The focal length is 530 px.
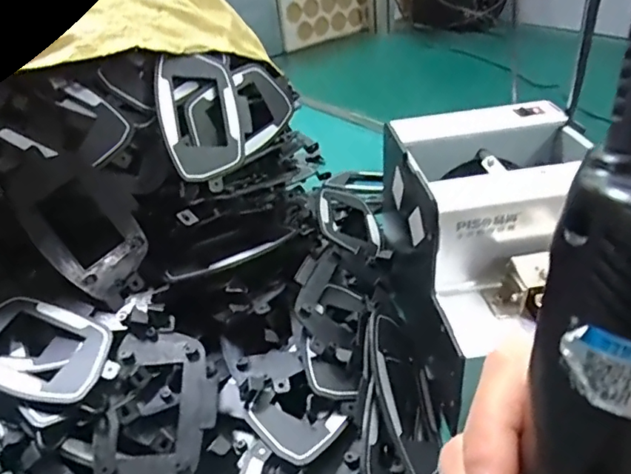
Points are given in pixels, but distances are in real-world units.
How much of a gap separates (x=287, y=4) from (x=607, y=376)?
3.476 feet

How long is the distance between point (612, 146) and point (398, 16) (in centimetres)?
105.7

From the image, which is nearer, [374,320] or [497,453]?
[497,453]

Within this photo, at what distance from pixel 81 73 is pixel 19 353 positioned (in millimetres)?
192

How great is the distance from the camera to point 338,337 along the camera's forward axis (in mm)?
348

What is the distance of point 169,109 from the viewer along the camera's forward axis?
0.37m

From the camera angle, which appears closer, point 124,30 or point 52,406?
point 52,406

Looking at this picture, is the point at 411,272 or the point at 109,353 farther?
the point at 411,272

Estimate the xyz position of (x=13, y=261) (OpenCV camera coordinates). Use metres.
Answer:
(-0.214, 0.017, 0.373)

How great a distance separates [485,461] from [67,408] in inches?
10.21

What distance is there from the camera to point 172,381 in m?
0.33

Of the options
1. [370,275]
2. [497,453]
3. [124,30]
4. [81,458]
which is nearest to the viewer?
[497,453]

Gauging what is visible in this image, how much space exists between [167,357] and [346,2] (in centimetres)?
98.2

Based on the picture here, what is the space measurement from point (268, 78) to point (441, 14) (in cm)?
80.6

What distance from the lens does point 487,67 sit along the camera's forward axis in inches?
37.71

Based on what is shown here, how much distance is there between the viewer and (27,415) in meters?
0.30

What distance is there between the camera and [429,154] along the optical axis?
384 mm

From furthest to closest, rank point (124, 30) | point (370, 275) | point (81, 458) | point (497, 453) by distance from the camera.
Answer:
point (370, 275) → point (124, 30) → point (81, 458) → point (497, 453)

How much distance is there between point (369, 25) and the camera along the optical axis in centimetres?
114.3

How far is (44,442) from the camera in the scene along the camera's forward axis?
295 millimetres

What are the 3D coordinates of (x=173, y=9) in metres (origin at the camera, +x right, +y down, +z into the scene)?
(-0.106, -0.170, 0.391)

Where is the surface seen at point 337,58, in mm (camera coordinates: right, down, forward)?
(49, -397, 1167)

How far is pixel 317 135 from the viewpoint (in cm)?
76.2
